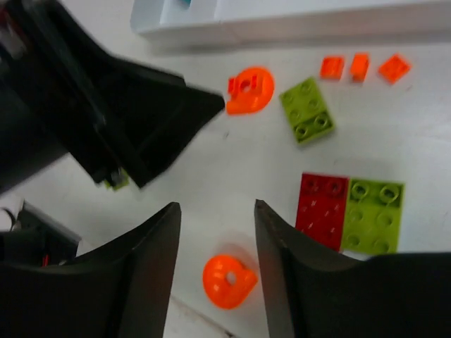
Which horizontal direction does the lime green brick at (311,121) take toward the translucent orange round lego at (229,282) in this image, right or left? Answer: Left.
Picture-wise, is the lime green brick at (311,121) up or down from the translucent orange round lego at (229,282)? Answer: Up.
